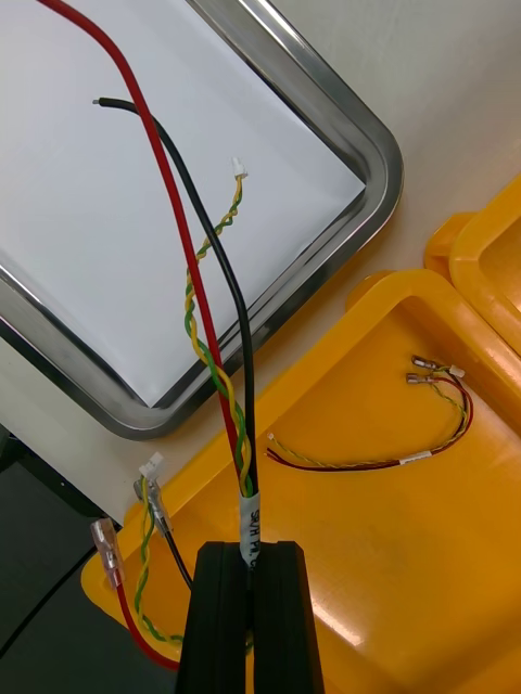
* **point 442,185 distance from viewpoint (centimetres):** 27.1
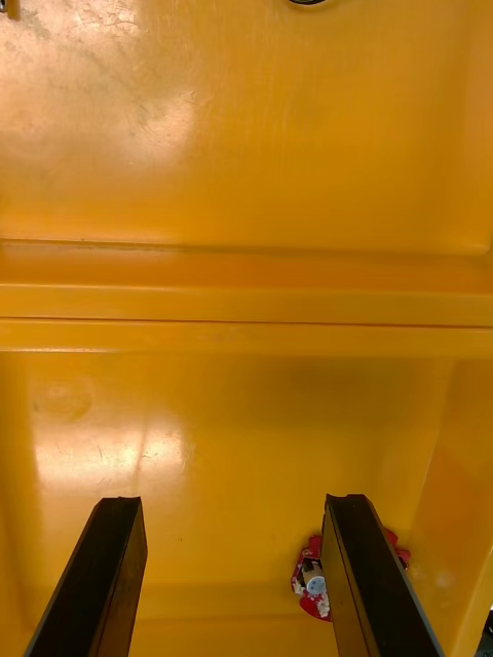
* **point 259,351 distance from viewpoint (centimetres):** 17.6
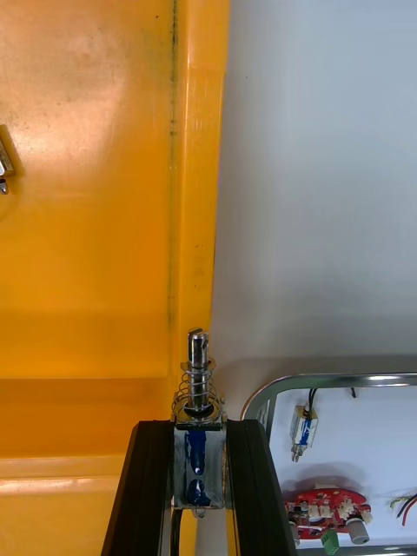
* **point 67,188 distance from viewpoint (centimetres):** 20.8
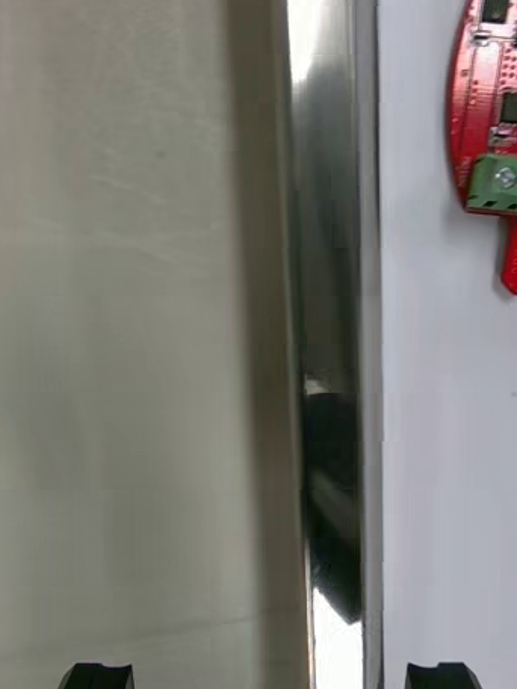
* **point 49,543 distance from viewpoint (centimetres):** 13.4
